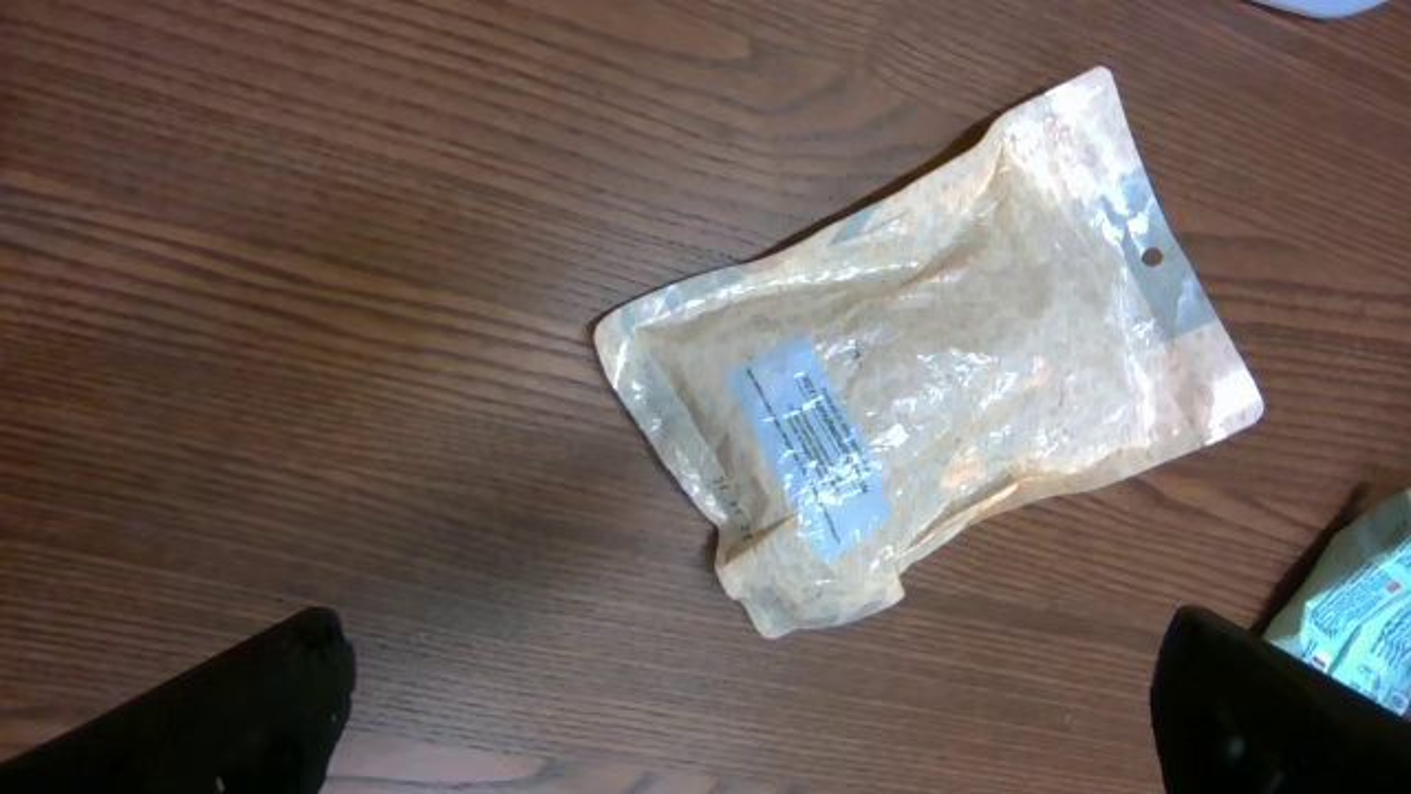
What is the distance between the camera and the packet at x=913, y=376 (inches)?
Approx. 10.3 in.

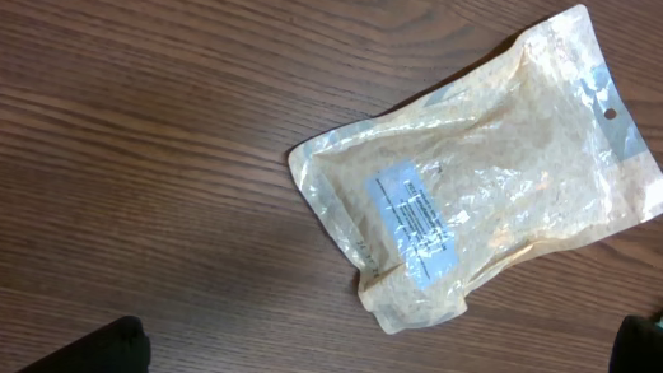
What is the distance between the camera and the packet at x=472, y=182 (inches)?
Approx. 10.3 in.

